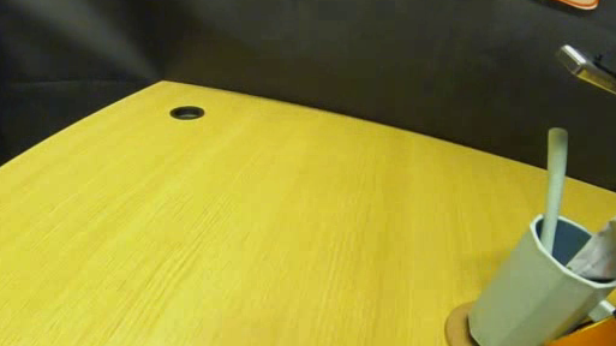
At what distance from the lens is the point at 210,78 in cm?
65.1

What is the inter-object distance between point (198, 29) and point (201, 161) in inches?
12.15

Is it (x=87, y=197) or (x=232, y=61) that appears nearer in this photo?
(x=87, y=197)

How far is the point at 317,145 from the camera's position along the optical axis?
0.53 metres

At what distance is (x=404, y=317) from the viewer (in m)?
0.28

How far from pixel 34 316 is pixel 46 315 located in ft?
0.04

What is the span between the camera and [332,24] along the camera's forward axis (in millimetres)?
564

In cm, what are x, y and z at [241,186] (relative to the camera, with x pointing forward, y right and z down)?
(41.7, -7.3, 1.6)

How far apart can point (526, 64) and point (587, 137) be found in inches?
7.72

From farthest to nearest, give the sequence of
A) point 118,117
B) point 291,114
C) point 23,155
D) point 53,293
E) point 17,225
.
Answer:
point 291,114 > point 118,117 > point 23,155 > point 17,225 > point 53,293

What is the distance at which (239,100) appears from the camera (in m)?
0.65

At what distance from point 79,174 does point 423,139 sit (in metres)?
0.51

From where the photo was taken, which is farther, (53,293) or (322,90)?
(322,90)

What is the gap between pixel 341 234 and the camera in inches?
14.46

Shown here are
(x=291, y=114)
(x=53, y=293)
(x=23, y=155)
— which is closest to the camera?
(x=53, y=293)

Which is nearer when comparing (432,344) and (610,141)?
(432,344)

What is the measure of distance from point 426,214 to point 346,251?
0.437 feet

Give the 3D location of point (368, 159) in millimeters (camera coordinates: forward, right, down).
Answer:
(525, 82, -22)

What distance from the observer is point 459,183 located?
1.663ft

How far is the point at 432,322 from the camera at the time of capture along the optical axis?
0.907 feet

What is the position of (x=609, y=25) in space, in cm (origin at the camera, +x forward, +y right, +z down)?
(45.2, 49.0, -30.2)

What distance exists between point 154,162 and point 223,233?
15.9 centimetres

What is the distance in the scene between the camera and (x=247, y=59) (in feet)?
2.03
